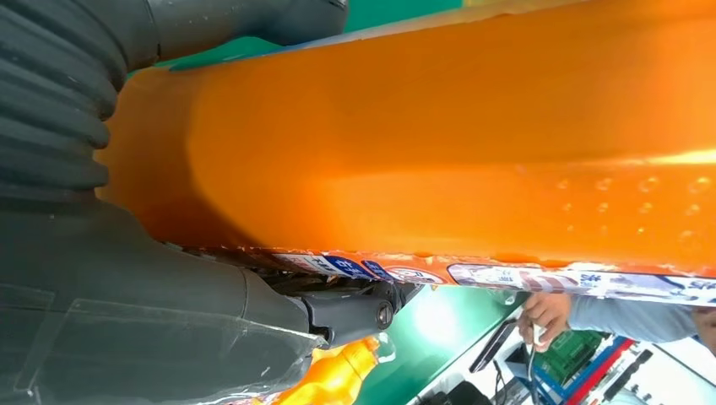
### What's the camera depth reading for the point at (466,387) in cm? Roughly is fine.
89

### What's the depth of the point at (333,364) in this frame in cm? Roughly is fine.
42

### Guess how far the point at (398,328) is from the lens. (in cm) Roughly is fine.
56

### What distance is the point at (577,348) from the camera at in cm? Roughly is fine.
247

